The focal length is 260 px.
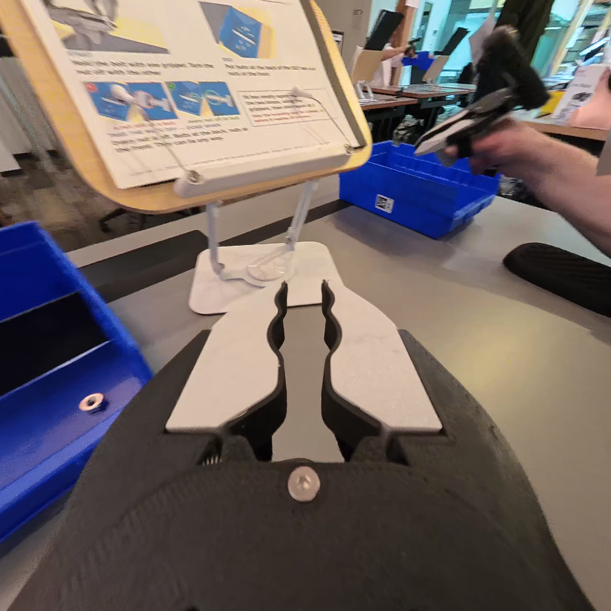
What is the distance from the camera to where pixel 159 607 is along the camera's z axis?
0.119 feet

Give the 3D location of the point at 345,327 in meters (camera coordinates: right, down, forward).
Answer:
(0.014, 0.008, 0.094)

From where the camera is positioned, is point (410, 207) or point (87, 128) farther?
point (410, 207)

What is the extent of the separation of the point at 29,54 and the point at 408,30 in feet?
16.174

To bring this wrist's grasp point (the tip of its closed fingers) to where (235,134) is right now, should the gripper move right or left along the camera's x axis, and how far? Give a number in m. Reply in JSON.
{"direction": "left", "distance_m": 0.071}

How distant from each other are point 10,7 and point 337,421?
364 mm

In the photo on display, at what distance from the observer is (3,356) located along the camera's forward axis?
241mm

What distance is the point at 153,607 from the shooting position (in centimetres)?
3.6

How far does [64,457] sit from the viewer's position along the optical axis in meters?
0.178

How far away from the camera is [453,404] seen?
68mm

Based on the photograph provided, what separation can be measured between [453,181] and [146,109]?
2.067 ft

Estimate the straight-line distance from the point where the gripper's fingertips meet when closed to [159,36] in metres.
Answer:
0.291

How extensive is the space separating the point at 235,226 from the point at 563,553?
23.19 inches

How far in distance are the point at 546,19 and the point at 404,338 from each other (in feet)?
13.939

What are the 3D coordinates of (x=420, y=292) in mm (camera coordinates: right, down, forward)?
(177, -20, 394)

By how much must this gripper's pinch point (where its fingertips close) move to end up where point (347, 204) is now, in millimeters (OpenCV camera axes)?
(101, -236, 483)

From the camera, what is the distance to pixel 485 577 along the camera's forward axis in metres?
0.039

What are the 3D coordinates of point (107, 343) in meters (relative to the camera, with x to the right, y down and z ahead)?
(-0.238, 0.046, 0.307)

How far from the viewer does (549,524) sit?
199mm

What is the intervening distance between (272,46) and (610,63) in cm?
175.7

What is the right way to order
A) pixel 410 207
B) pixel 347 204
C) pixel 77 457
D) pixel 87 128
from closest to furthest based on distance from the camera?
1. pixel 77 457
2. pixel 87 128
3. pixel 410 207
4. pixel 347 204

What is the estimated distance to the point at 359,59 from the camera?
2123 mm

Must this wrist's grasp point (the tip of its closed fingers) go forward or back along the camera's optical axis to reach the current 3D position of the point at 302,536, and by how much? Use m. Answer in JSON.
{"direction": "back", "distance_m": 0.100}

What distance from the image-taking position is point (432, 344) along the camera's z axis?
324mm

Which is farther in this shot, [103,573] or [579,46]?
[579,46]

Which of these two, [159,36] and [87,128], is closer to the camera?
[87,128]

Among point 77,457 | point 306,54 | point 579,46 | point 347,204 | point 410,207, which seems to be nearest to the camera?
point 77,457
